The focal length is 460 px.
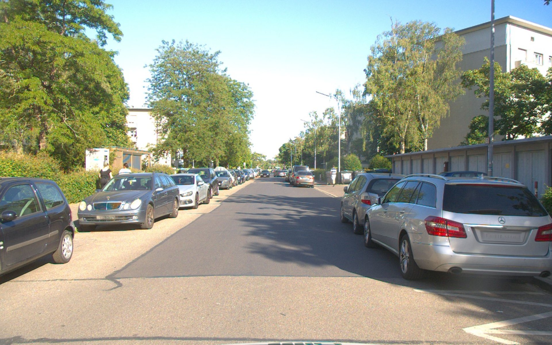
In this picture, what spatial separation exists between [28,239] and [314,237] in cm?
616

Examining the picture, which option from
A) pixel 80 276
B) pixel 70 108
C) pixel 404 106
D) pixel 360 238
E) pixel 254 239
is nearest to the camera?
pixel 80 276

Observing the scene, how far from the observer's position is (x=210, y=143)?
198 ft

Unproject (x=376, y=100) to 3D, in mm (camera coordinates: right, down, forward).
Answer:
(9618, -6608, 46639)

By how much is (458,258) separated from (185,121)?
54006mm

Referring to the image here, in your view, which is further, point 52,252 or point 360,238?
point 360,238

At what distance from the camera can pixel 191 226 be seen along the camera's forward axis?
1285cm

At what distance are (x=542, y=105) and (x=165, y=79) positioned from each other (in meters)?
47.1

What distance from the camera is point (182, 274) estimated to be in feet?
22.9

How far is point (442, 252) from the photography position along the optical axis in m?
5.81

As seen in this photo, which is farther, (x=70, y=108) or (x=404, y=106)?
(x=404, y=106)

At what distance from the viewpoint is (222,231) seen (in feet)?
38.0

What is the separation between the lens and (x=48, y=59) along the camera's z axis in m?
24.6

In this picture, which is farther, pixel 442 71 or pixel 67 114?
pixel 442 71

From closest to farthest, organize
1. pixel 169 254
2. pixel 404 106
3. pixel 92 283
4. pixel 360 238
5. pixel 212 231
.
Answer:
pixel 92 283, pixel 169 254, pixel 360 238, pixel 212 231, pixel 404 106

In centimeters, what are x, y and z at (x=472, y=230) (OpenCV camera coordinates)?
(241, 73, 582)

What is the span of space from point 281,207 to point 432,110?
3366 cm

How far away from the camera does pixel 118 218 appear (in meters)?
11.7

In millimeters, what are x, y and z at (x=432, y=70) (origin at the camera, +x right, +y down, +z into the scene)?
(17320, -10742, 52916)

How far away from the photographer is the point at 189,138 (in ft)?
196

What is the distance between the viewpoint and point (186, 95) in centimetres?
6169

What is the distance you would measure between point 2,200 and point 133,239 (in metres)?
4.52

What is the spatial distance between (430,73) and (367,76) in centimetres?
707
